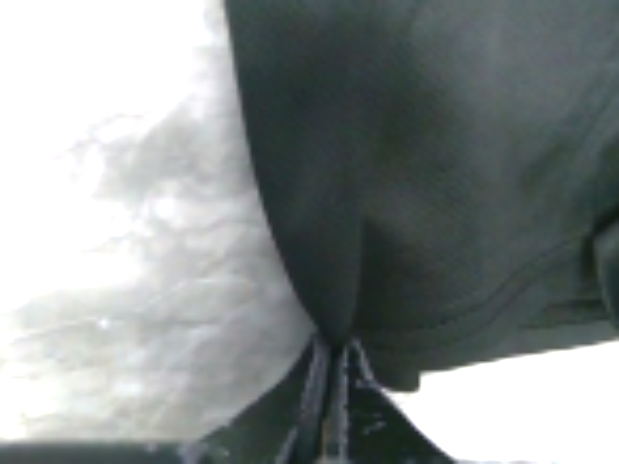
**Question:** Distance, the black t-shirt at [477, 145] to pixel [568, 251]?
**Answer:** 2.1 inches.

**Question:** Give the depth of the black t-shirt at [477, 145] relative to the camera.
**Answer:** 5.3 inches.

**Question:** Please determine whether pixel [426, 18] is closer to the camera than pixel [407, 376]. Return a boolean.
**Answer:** True

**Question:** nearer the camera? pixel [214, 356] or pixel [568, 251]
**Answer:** Pixel [214, 356].

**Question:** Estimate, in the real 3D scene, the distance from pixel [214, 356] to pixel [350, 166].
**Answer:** 2.2 inches.

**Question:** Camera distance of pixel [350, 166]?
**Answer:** 5.0 inches.

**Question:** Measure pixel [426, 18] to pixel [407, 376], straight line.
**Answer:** 3.7 inches.

